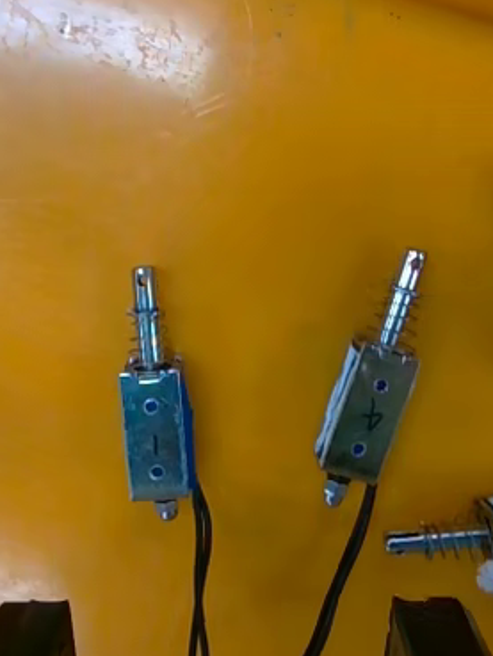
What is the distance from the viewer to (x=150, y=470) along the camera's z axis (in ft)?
0.512

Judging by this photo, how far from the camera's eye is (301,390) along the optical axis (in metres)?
0.168

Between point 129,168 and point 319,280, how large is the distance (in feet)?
0.166

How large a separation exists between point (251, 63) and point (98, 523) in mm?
116

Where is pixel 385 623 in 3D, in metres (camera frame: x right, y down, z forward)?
(0.035, 0.075, 0.182)

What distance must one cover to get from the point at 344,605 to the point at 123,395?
0.081 metres

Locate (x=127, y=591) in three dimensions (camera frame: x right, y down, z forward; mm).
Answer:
(-30, 66, 179)

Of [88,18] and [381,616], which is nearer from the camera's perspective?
[88,18]

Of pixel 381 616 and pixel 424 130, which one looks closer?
pixel 424 130

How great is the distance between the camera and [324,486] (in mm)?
174

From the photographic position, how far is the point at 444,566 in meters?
0.179

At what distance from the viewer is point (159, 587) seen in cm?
17.9

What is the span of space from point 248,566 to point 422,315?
0.076 m

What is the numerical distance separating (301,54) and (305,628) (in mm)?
141

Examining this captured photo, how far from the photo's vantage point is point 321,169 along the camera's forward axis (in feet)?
0.515

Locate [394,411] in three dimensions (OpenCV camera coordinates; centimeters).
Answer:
(3.2, 1.8, 15.4)

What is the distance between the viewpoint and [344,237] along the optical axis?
6.32 inches

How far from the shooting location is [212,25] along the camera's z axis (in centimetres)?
15.0

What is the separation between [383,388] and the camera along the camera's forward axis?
0.154 metres

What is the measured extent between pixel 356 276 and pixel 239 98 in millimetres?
48
